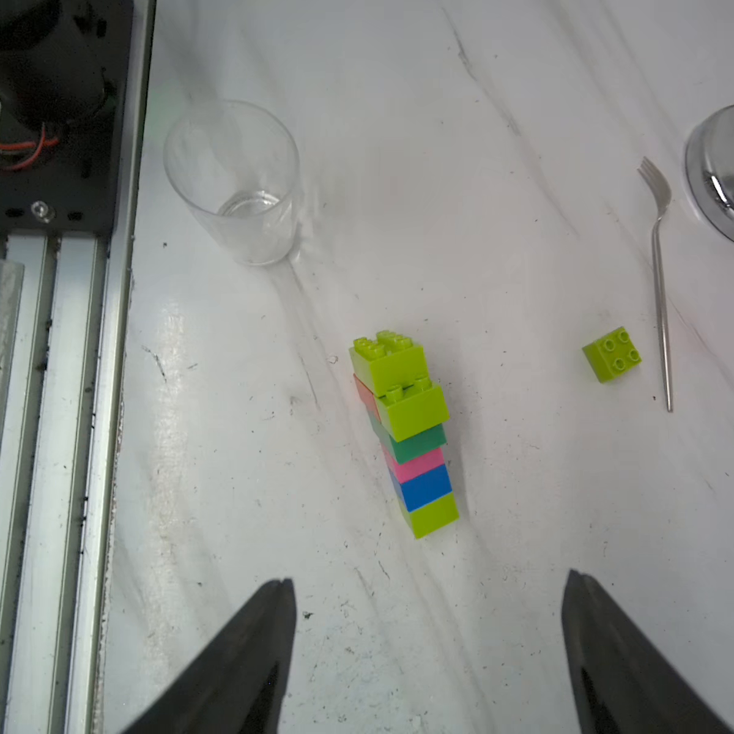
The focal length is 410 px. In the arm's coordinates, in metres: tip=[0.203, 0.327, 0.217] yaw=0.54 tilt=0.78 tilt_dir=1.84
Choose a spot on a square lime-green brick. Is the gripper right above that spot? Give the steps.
Square lime-green brick: at (611, 355)
Going straight down, the gripper lands at: (353, 530)
Offset right in the picture ≈ 0.197 m
Offset up in the picture ≈ 0.124 m
Picture right, in the arm's axes = (cos(yaw), sin(yaw)) = (cos(0.54), sin(0.54)) = (0.858, 0.514)
Picture up, in the arm's axes = (-sin(yaw), cos(yaw)) = (-0.514, 0.858)
Move = offset right × picture right + offset up × picture up = 0.197 × (0.858, 0.514) + 0.124 × (-0.514, 0.858) = (0.105, 0.208) m
New position = tip + move = (0.203, 0.327) + (0.105, 0.208) = (0.308, 0.535) m
Length of the move = √(0.105² + 0.208²) = 0.233 m
Lined up (within 0.02 m)? 0.233 ≥ 0.02, so no
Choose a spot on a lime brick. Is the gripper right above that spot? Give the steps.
Lime brick: at (440, 513)
Going straight down, the gripper lands at: (353, 530)
Offset right in the picture ≈ 0.053 m
Offset up in the picture ≈ 0.011 m
Picture right, in the arm's axes = (cos(yaw), sin(yaw)) = (cos(0.54), sin(0.54)) = (0.858, 0.514)
Picture up, in the arm's axes = (-sin(yaw), cos(yaw)) = (-0.514, 0.858)
Move = offset right × picture right + offset up × picture up = 0.053 × (0.858, 0.514) + 0.011 × (-0.514, 0.858) = (0.040, 0.037) m
New position = tip + move = (0.203, 0.327) + (0.040, 0.037) = (0.243, 0.364) m
Length of the move = √(0.040² + 0.037²) = 0.054 m
Lined up (within 0.02 m)? 0.054 ≥ 0.02, so no
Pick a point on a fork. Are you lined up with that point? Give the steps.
Fork: at (648, 172)
Going straight down, the gripper lands at: (353, 530)
Offset right in the picture ≈ 0.263 m
Offset up in the picture ≈ 0.304 m
Picture right, in the arm's axes = (cos(yaw), sin(yaw)) = (cos(0.54), sin(0.54)) = (0.858, 0.514)
Picture up, in the arm's axes = (-sin(yaw), cos(yaw)) = (-0.514, 0.858)
Move = offset right × picture right + offset up × picture up = 0.263 × (0.858, 0.514) + 0.304 × (-0.514, 0.858) = (0.069, 0.396) m
New position = tip + move = (0.203, 0.327) + (0.069, 0.396) = (0.272, 0.723) m
Length of the move = √(0.069² + 0.396²) = 0.402 m
Lined up (within 0.02 m)? 0.402 ≥ 0.02, so no
